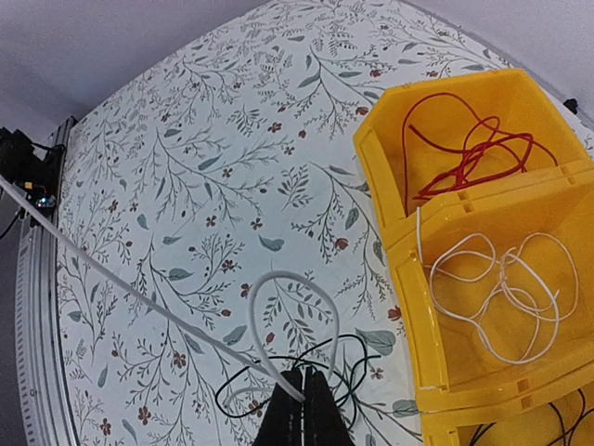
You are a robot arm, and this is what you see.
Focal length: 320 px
**How far away does the yellow tray at (390, 232) sit from the point where this was shot? Use cm.**
22.9 cm

**Checking: how far is the surface at (461, 131) from my camera right now? Use cm.**
27.9 cm

**Can you see whether the surface at (192, 292) or the surface at (83, 183) is farther from the camera?**
the surface at (83, 183)

**Tell me the depth offset from the surface at (538, 312) to the surface at (105, 424). Use cm.**
5.0 cm

**does the surface at (74, 433) sit further than 45 cm away from the lens
Reply YES or NO.**
NO

**How far away does the surface at (48, 375) sit from the point where this was shot? Use cm.**
29.2 cm

**Give an estimate of the distance between the surface at (192, 292) and the yellow tray at (390, 232). Use cm.**
19.5 cm

